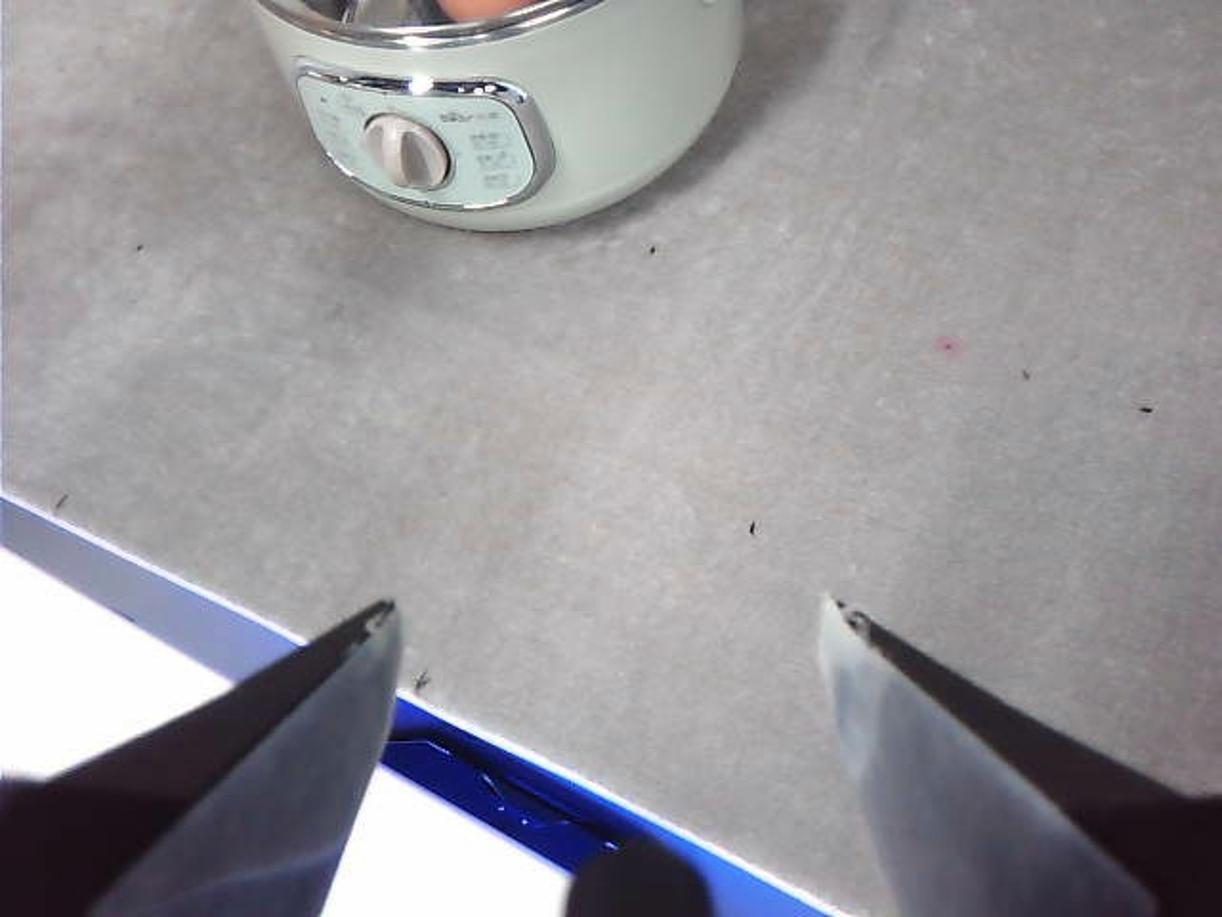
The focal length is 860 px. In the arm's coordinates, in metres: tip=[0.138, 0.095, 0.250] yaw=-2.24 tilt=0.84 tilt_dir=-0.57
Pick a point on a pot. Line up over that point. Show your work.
Pot: pixel (611, 106)
Going straight down, the gripper lands at: (682, 785)
Offset right in the image ≈ -0.024 m
Offset up in the image ≈ 0.280 m
Image right, in the arm's axes = (cos(yaw), sin(yaw)) = (cos(-2.24), sin(-2.24)) = (-0.620, -0.784)
Image up, in the arm's axes = (-sin(yaw), cos(yaw)) = (0.784, -0.620)
Move = offset right × image right + offset up × image up = -0.024 × (-0.620, -0.784) + 0.280 × (0.784, -0.620) = (0.234, -0.155) m
Target = tip + move = (0.138, 0.095) + (0.234, -0.155) = (0.372, -0.060) m
Length of the move = √(0.234² + (-0.155)²) = 0.281 m
Lined up already (within 0.02 m)? 0.281 ≥ 0.02, so no
